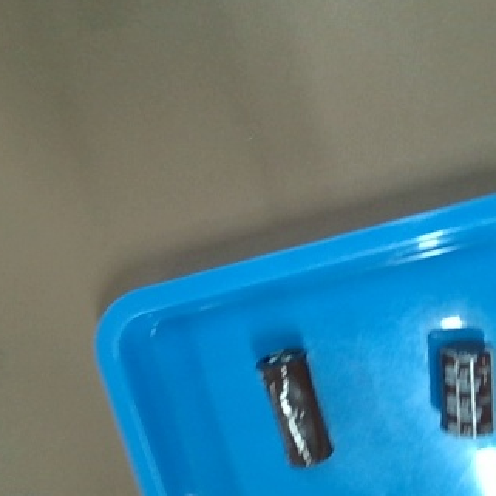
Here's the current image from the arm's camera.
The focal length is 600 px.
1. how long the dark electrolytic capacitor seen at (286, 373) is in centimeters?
6.6
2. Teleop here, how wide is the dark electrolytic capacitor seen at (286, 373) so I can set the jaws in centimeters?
2.5
